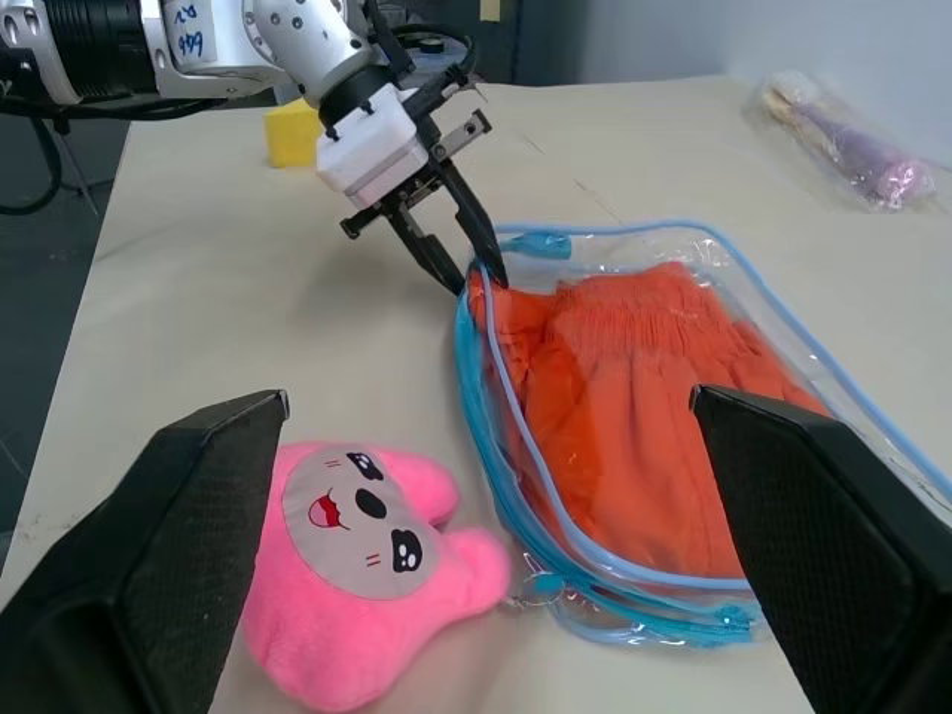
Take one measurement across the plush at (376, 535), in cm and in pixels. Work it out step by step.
Physical size ≈ 9.7 cm
Edges: (245, 639), (452, 476)
Size in the image = √((452 − 245)² + (639 − 476)²) = 263 px
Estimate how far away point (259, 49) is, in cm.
28.5
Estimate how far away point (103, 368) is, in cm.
32.8
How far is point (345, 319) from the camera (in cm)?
36.8
